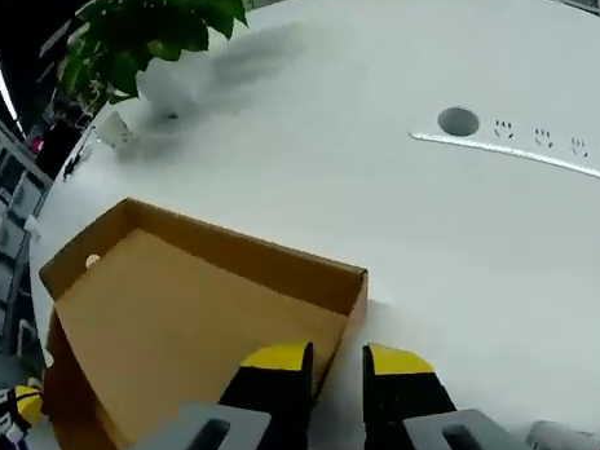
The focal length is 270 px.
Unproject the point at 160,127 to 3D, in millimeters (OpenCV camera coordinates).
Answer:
(-282, -188, 470)

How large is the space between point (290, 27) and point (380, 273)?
56.6 centimetres

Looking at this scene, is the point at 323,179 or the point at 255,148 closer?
the point at 323,179

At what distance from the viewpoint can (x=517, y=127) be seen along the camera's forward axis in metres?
0.18

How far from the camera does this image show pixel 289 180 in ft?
0.85

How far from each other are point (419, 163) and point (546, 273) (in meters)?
0.14

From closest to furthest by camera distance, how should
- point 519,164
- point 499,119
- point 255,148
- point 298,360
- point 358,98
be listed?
point 298,360
point 519,164
point 499,119
point 358,98
point 255,148

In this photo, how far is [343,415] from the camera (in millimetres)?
146

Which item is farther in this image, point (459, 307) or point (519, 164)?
point (519, 164)

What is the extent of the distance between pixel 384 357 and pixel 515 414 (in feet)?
0.40

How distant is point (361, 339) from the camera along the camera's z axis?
16.8 centimetres

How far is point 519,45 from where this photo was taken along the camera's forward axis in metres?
0.23

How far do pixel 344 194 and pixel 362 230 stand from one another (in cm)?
3.8

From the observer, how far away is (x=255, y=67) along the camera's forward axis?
1.404 feet

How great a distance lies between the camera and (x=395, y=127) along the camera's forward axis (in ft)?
0.78

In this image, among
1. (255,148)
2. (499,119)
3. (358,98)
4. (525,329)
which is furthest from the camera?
(255,148)

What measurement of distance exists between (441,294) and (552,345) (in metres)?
0.09

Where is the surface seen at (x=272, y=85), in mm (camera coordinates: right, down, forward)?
(-46, -204, 366)

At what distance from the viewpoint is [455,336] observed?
14.2 centimetres

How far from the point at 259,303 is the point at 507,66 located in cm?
37.6

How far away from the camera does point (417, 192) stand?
200 millimetres

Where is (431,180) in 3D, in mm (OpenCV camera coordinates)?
(104, -36, 199)
